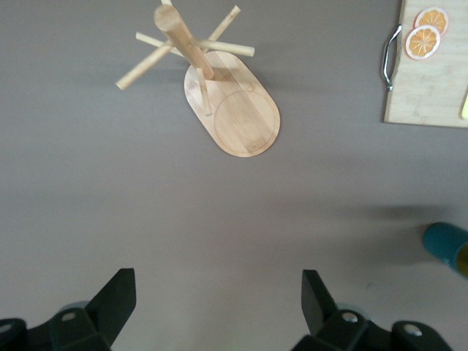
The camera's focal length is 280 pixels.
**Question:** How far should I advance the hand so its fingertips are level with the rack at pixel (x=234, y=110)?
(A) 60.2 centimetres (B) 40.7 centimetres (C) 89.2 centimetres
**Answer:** B

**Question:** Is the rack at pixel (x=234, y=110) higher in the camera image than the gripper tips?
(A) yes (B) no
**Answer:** A

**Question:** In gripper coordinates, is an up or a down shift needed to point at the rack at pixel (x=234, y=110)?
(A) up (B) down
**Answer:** A

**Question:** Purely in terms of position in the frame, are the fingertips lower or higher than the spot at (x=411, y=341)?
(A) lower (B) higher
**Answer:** B

